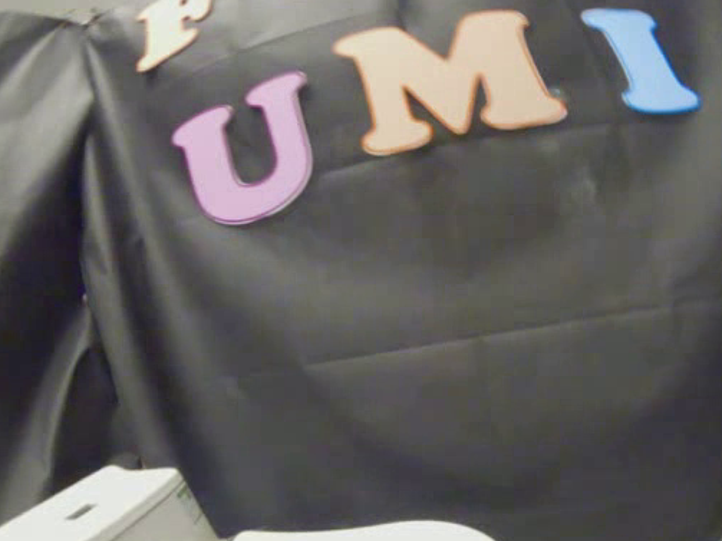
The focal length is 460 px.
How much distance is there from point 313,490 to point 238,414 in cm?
21.2

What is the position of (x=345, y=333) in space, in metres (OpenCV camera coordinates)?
(-0.026, 0.114, 0.735)

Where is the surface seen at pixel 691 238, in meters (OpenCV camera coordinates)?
(0.499, -0.088, 0.590)

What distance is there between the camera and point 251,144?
829mm

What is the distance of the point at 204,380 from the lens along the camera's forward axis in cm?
81.5

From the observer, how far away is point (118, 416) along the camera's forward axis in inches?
30.86

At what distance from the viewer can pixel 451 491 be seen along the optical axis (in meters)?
0.672

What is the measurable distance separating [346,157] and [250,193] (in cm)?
18.8

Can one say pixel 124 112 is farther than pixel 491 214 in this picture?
Yes

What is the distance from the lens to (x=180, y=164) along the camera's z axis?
0.886 meters

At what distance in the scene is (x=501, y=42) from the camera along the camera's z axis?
0.691 meters

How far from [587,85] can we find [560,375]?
0.564 metres

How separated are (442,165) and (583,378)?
0.439m

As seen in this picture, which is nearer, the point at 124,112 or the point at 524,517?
the point at 524,517

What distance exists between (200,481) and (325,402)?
369 mm

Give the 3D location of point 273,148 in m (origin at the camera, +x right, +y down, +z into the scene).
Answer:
(-0.165, -0.259, 0.808)

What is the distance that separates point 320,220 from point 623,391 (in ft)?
1.901

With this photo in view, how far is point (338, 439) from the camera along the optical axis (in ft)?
2.422

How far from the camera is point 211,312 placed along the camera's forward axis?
82.4 centimetres

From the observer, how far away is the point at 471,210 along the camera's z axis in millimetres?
695
